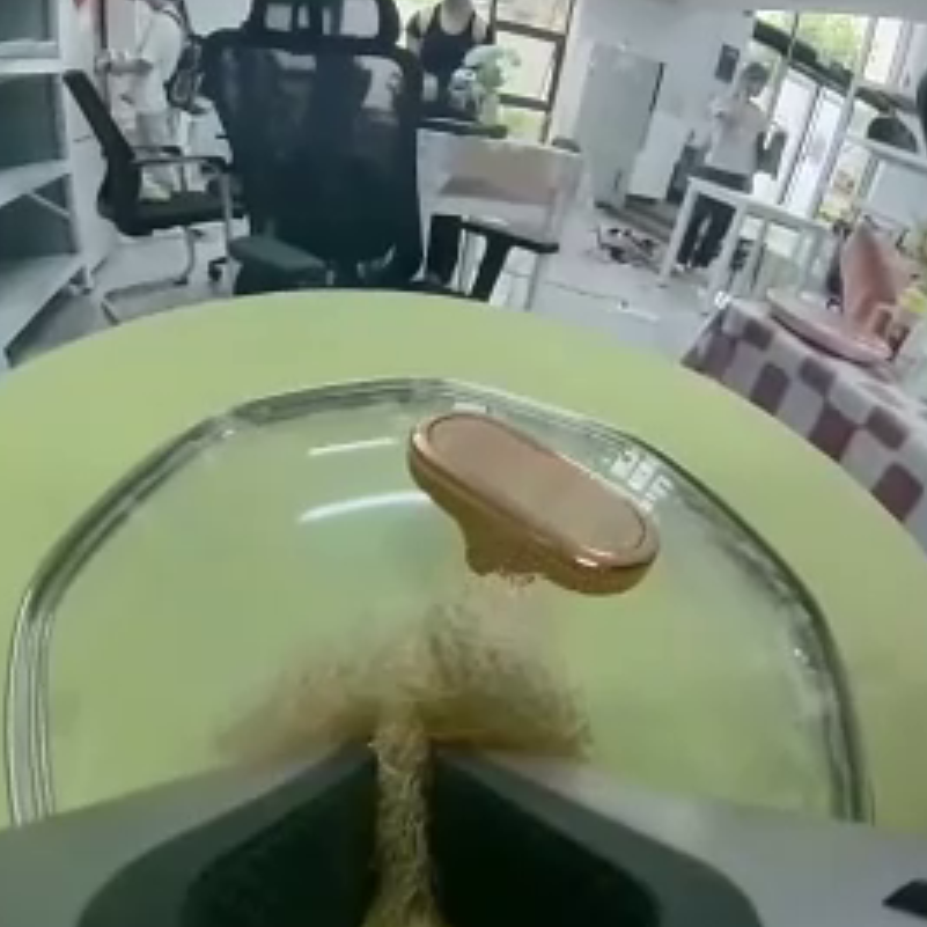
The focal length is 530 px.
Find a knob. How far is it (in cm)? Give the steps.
Position in the image: (529, 501)
Endpoints: (411, 447), (638, 582)
Span in pixels = √((638 − 411)² + (582 − 447)²) = 264 px
Real span ≈ 6.8 cm
Distance = focal length × real span ÷ span in pixels = 530 × 6.8 ÷ 264 = 13.7 cm
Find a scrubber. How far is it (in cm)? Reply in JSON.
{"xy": [432, 678], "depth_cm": 11.1}
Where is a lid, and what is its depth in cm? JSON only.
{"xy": [189, 626], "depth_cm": 16.9}
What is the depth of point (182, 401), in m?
0.27
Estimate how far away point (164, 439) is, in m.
0.24
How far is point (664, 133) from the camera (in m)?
4.65
